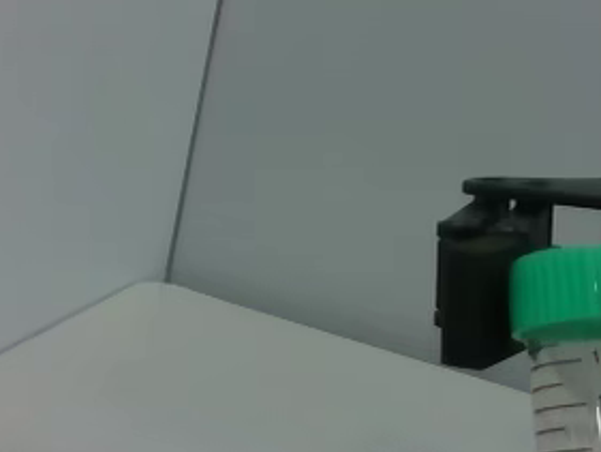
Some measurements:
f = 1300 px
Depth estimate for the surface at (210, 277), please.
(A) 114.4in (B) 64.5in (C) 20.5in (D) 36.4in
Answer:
D
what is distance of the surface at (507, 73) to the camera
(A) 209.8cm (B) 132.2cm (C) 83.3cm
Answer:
C
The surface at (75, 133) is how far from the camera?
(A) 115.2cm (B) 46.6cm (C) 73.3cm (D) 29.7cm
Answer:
C
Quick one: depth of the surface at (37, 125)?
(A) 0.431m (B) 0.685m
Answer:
B
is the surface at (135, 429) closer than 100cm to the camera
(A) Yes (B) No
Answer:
A
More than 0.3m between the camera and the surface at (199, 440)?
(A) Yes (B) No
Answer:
A
